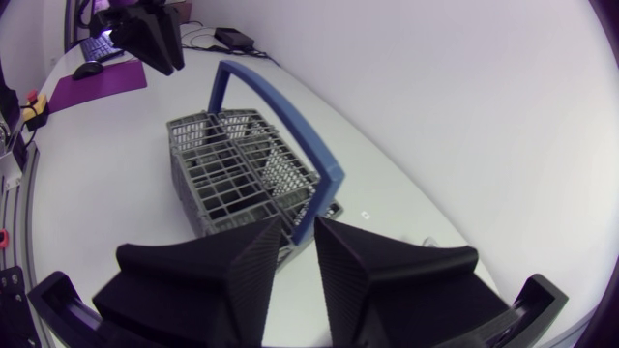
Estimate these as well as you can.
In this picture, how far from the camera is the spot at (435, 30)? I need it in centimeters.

43.4 cm

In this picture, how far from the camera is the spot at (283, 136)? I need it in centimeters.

52.7 cm

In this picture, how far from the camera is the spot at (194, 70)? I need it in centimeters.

63.1 cm

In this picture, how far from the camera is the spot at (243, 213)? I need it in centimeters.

20.5 cm

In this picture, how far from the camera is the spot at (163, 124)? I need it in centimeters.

41.0 cm

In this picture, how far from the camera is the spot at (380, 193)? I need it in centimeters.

50.2 cm

